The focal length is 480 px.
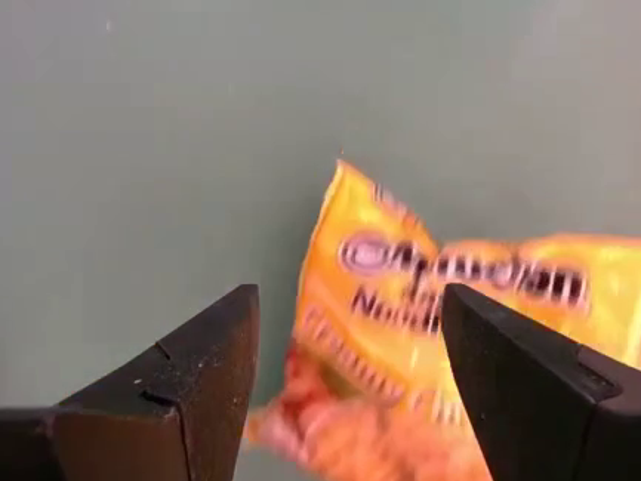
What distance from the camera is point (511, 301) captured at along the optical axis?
17.4cm

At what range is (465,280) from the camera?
0.574 feet

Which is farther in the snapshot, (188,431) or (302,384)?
(302,384)

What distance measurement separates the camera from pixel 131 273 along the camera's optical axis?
7.91 inches

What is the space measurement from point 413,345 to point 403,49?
126 millimetres

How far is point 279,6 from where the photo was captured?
0.664 feet

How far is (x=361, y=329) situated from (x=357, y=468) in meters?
0.05

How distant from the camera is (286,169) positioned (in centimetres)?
20.6

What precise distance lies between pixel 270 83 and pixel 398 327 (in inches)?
4.45

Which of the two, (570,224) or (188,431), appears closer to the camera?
(188,431)

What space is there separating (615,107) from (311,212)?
5.88 inches

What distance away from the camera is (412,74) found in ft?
0.69

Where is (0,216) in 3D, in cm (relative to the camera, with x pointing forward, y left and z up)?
(19.4, 12.9, 1.0)

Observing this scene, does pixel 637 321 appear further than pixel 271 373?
No

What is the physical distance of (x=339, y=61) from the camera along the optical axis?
207 millimetres

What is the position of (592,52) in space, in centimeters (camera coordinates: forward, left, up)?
(22.0, -12.5, 8.6)

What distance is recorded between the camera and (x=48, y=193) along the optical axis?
19.6 centimetres

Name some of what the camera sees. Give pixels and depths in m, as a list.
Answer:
- yellow packet (388, 296): 0.174 m
